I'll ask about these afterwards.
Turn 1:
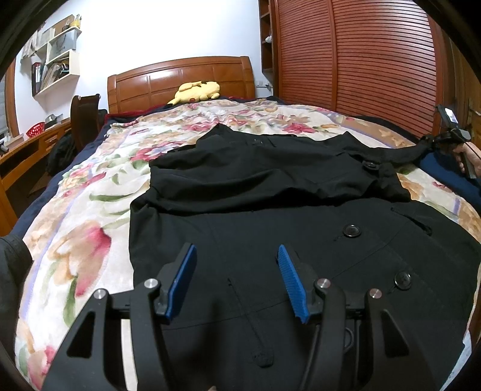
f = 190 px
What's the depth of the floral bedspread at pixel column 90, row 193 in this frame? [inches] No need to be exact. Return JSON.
{"result_in": 13}
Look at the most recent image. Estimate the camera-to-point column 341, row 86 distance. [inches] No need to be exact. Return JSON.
{"result_in": 33}
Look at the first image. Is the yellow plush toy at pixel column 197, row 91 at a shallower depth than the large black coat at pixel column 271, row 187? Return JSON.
{"result": false}
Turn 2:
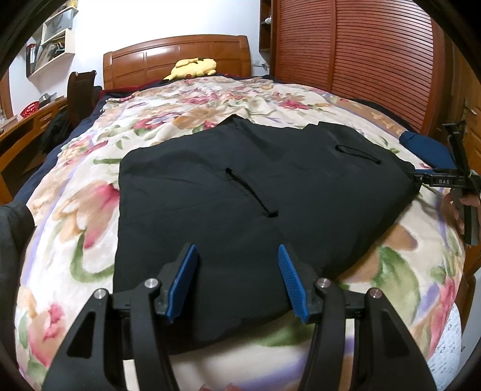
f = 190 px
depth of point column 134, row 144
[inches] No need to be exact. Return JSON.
{"result_in": 15}
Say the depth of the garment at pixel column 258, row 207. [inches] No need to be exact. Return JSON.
{"result_in": 6}
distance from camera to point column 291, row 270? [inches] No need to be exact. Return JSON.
{"result_in": 4}
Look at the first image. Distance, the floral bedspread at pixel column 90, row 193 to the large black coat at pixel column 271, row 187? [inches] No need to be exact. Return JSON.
{"result_in": 16}
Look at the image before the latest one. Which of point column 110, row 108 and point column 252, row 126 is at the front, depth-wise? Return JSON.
{"result": "point column 252, row 126"}
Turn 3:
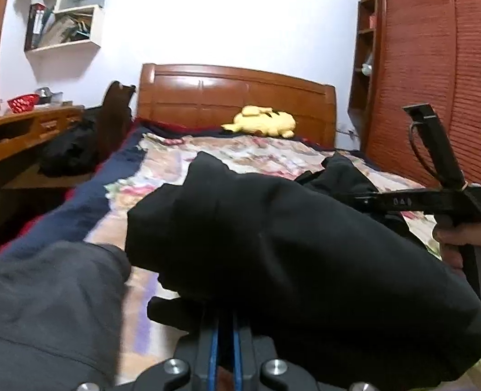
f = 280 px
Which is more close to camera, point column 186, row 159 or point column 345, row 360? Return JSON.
{"result": "point column 345, row 360"}
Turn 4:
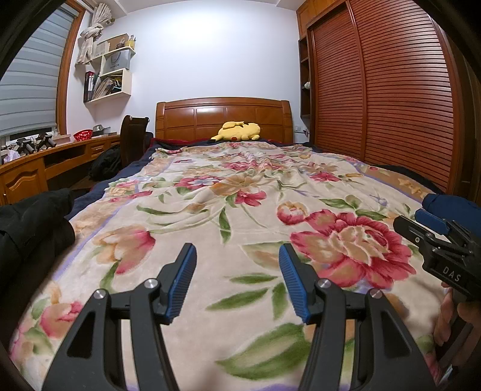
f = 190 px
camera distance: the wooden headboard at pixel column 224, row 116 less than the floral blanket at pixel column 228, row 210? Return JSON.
{"result": false}
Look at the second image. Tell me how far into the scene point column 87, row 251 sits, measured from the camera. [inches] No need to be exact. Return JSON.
{"result_in": 6}
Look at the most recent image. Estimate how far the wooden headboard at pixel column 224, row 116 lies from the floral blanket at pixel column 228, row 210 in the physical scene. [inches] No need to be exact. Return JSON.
{"result_in": 63}
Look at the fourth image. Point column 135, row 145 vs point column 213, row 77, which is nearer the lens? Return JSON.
{"result": "point column 135, row 145"}
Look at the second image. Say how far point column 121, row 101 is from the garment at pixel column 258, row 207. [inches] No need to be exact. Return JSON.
{"result_in": 55}
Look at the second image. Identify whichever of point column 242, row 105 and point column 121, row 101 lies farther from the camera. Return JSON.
{"result": "point column 121, row 101"}
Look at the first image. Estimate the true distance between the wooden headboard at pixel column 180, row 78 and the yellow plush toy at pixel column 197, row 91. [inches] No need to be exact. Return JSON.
{"result_in": 12}
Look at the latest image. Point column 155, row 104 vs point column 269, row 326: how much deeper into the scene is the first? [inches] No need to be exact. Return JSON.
{"result_in": 61}
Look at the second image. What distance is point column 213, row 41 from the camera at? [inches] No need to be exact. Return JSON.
{"result_in": 52}
